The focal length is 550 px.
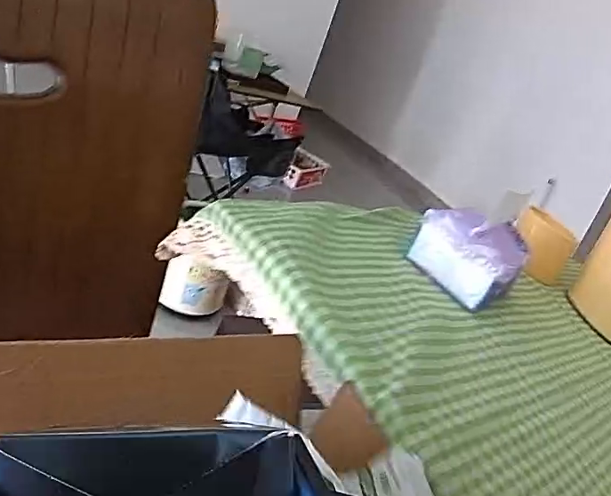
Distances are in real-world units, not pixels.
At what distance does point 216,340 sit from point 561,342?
0.443m

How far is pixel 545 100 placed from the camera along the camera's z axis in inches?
118.83

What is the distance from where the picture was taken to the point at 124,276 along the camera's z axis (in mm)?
568

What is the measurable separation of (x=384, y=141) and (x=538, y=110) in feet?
4.094

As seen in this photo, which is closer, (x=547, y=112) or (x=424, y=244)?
(x=424, y=244)

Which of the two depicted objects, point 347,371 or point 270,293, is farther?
point 270,293

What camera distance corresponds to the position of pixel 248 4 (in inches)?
98.97

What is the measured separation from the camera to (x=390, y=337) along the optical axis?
42.8 centimetres

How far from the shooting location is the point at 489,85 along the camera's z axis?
329.6 centimetres

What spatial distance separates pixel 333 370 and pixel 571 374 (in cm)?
32.6

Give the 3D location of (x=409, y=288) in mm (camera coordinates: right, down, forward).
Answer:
(101, 36, 519)

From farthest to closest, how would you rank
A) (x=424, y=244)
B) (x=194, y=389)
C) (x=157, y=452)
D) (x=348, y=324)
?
(x=424, y=244) → (x=348, y=324) → (x=194, y=389) → (x=157, y=452)

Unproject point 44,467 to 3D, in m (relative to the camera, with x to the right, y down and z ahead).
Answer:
(-0.047, 0.041, 0.087)

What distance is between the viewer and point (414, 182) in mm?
3715

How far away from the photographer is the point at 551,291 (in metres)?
0.750

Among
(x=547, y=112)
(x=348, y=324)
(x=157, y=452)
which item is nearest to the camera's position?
(x=157, y=452)

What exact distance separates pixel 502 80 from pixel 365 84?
116.5cm

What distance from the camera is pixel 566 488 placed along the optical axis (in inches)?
14.54

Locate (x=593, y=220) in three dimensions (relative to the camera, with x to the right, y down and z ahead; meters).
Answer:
(1.686, -0.197, 2.845)

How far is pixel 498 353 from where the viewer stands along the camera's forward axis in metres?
0.498

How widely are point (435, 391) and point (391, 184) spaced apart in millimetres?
3366

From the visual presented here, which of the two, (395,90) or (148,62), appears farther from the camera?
(395,90)

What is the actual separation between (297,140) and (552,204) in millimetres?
1924
